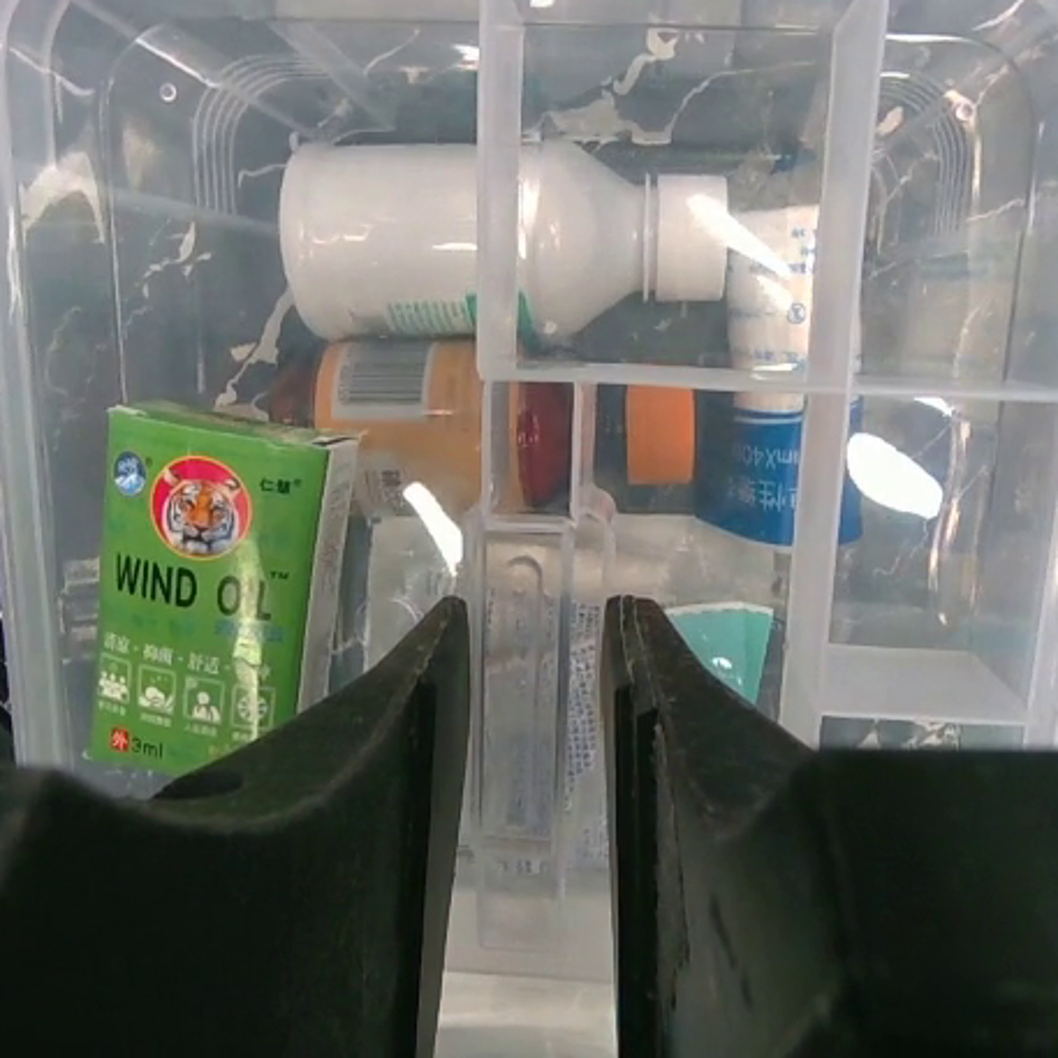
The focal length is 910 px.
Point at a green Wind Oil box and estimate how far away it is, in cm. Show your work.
Position in the image: (228, 508)
Opposite edges: (101, 584), (337, 598)
Size in the image = √((337 - 101)² + (598 - 584)²) = 236 px
Physical size ≈ 3.5 cm
Depth = focal length × physical size / size in the image = 910 × 3.5 / 236 = 13.5 cm
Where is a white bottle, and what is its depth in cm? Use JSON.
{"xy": [376, 218], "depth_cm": 18.9}
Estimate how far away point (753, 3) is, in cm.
13.3
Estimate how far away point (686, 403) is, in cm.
21.5
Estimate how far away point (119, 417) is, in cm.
13.0
